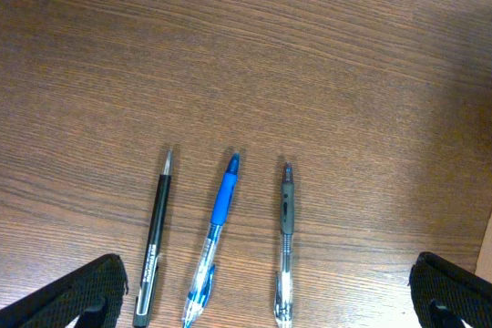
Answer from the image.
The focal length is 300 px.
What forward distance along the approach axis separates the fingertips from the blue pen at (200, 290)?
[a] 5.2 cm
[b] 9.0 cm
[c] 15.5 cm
b
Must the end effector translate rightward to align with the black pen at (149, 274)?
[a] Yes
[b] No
b
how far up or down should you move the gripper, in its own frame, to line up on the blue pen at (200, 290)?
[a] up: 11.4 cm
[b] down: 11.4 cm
b
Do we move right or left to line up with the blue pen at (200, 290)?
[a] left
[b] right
a
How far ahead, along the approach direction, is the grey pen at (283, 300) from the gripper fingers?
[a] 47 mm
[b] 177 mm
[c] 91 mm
c
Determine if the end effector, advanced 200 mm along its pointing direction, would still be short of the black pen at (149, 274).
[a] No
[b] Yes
a
